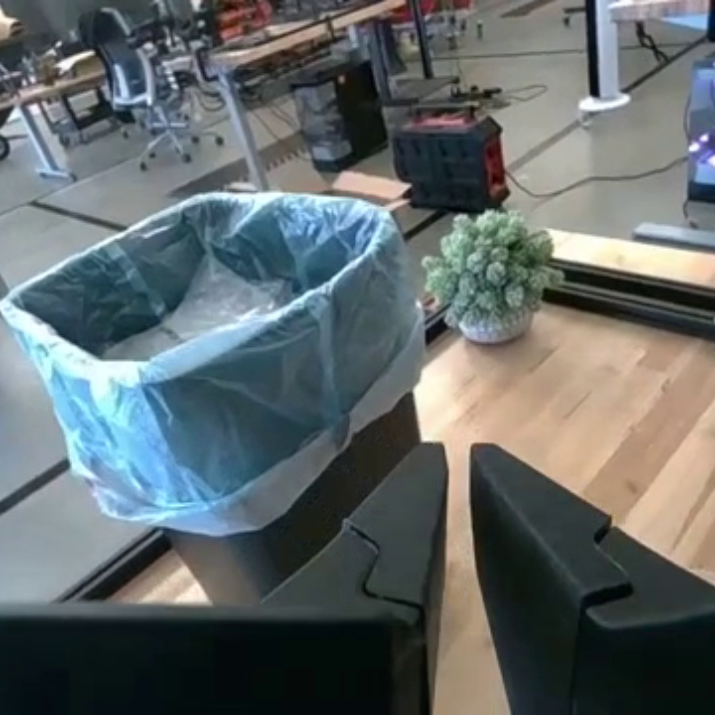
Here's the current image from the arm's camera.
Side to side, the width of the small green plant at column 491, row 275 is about 13.5 centimetres.
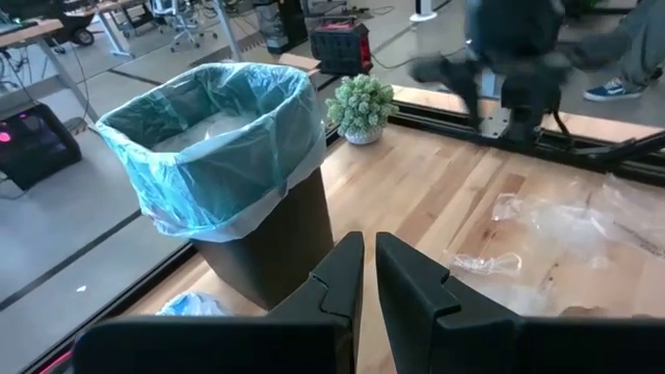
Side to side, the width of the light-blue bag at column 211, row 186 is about 22.1 centimetres.
